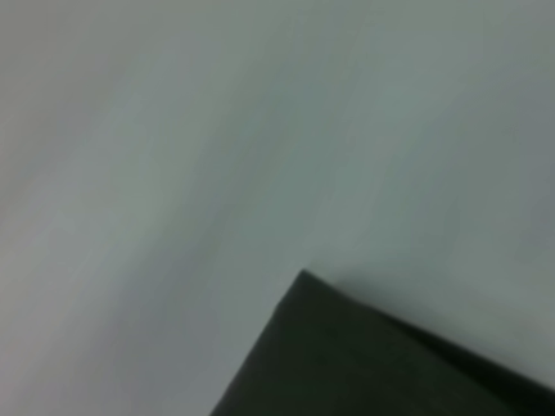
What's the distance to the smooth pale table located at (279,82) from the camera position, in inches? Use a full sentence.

The depth of the smooth pale table located at (279,82) is 14.4 inches.

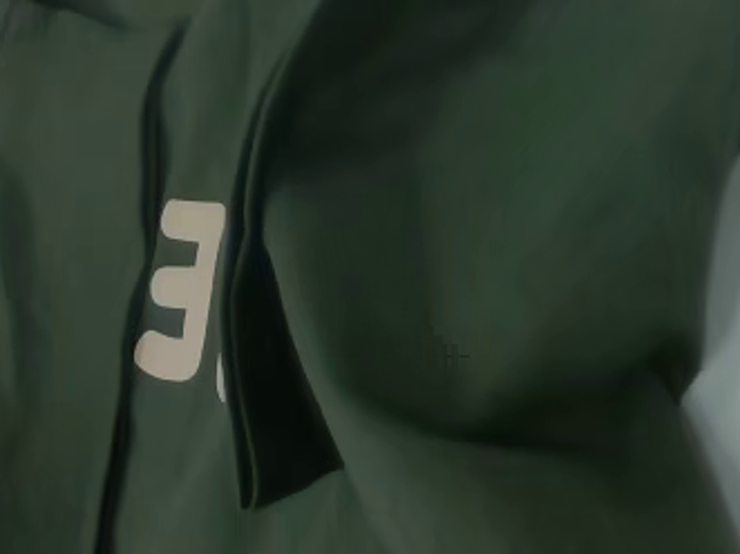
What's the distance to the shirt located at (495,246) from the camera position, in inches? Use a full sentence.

The depth of the shirt located at (495,246) is 10.7 inches.

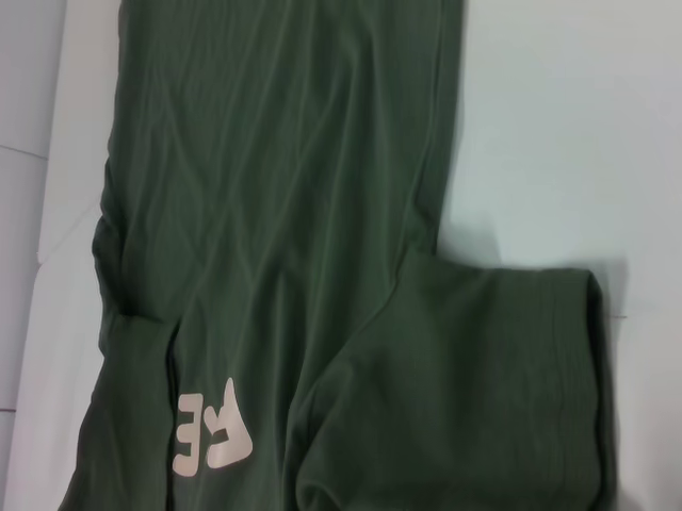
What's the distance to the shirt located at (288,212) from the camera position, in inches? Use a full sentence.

The depth of the shirt located at (288,212) is 14.6 inches.

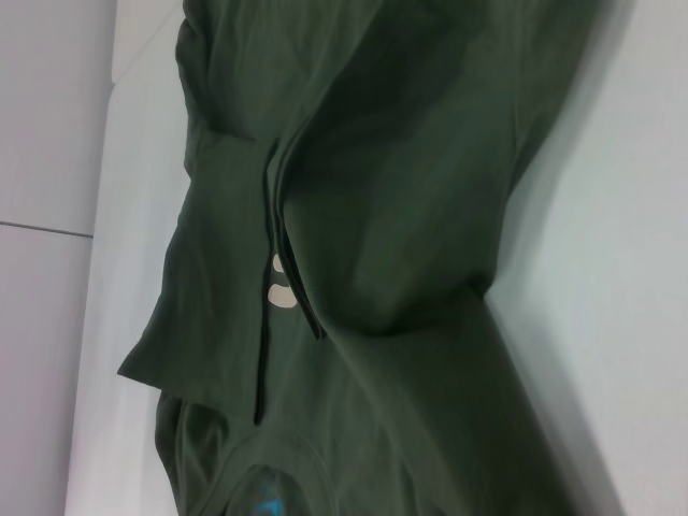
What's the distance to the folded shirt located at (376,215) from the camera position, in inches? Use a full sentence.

The depth of the folded shirt located at (376,215) is 10.8 inches.

